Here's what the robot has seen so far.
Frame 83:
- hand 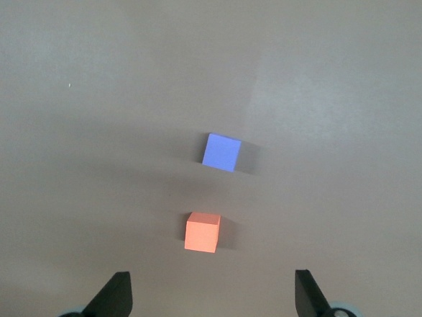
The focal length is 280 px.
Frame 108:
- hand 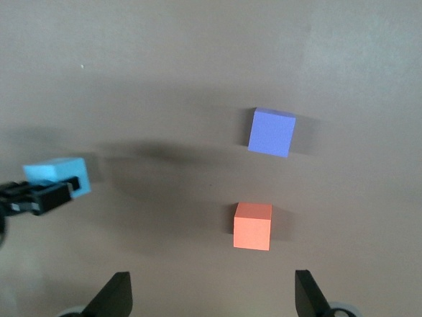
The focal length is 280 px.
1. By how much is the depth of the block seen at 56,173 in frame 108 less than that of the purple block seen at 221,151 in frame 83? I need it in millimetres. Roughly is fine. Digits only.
94
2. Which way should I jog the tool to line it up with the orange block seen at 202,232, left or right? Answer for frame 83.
left
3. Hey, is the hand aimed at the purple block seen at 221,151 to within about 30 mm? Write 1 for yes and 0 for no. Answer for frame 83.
0
